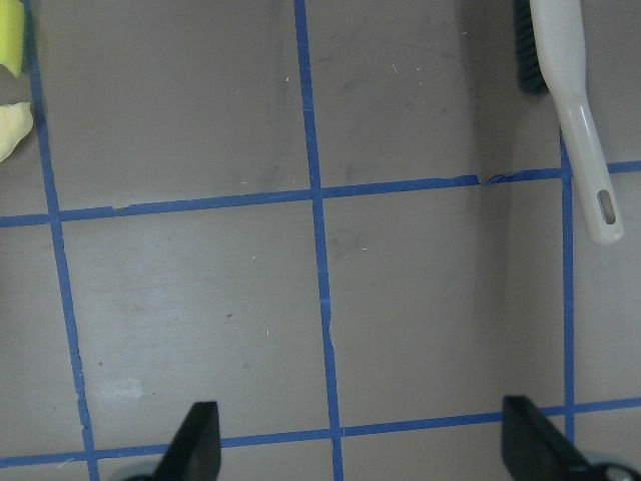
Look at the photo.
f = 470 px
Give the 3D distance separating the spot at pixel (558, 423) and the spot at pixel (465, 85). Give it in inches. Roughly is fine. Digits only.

14

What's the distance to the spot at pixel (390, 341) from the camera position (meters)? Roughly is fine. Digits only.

0.45

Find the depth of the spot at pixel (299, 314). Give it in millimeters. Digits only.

448

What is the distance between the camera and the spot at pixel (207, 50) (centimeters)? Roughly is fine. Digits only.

42

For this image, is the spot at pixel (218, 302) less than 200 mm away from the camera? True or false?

false

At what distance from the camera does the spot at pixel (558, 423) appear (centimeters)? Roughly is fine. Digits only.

47

